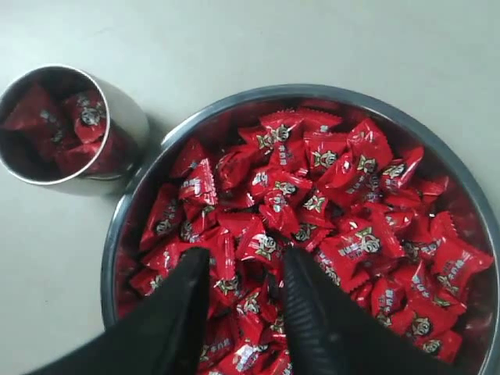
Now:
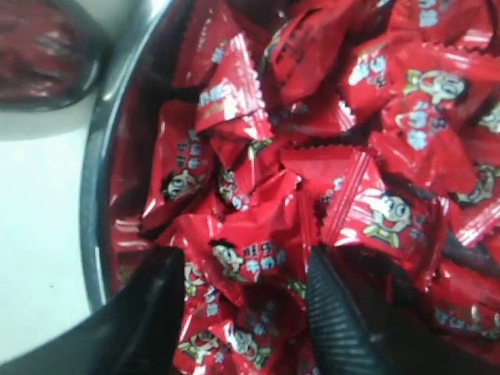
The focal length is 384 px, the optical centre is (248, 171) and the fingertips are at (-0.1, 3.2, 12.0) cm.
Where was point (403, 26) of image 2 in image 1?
[274, 163]
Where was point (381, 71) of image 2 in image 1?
[265, 180]
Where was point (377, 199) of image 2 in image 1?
[262, 238]
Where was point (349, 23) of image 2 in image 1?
[253, 159]
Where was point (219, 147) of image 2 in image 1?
[188, 209]
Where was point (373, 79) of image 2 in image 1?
[262, 183]
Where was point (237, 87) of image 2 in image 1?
[203, 180]
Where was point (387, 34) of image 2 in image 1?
[268, 166]
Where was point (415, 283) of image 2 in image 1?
[278, 282]
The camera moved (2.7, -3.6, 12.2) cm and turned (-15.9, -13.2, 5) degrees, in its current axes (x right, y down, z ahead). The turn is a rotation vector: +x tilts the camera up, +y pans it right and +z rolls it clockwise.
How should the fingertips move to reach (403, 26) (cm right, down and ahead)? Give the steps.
Match in image 1: (274, 163)
Lens distortion: small
With the camera's turn undone = (274, 163) rotated by (15.9, 13.2, -5) degrees = (364, 43)
Shift in x = 364 - 403 = -39 px
Pixels from centre = 364 - 248 = 116 px
Depth = (focal length * move right - pixels from centre * move ahead) / shift = (384 * 2.7 - 116 * 12.2) / (-39) = (1036.8 - 1415.2) / (-39) = -378.4 / (-39) = 9.7 cm
Right of the camera = (x - centre x) * depth / focal length = (403 - 248) * 9.7 / 384 = 3.9 cm
Down from the camera = (y - centre y) * depth / focal length = (26 - 171) * 9.7 / 384 = -3.7 cm
From the fingertips = (right, down, depth) - fingertips = (3.9, -3.7, 9.7) - (-0.1, 3.2, 12.0) = (4.0, -6.9, -2.3) cm
Would the fingertips close on that exact spot? no
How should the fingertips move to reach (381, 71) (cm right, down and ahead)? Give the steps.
Match in image 1: (265, 180)
Lens distortion: small
With the camera's turn undone = (265, 180) rotated by (15.9, 13.2, -5) degrees = (355, 63)
Shift in x = 355 - 381 = -26 px
Pixels from centre = 355 - 248 = 107 px
Depth = (focal length * move right - pixels from centre * move ahead) / shift = (384 * 2.7 - 107 * 12.2) / (-26) = (1036.8 - 1305.4) / (-26) = -268.6 / (-26) = 10.3 cm
Right of the camera = (x - centre x) * depth / focal length = (381 - 248) * 10.3 / 384 = 3.6 cm
Down from the camera = (y - centre y) * depth / focal length = (71 - 171) * 10.3 / 384 = -2.7 cm
From the fingertips = (right, down, depth) - fingertips = (3.6, -2.7, 10.3) - (-0.1, 3.2, 12.0) = (3.7, -5.9, -1.7) cm
Would the fingertips close on that exact spot? no
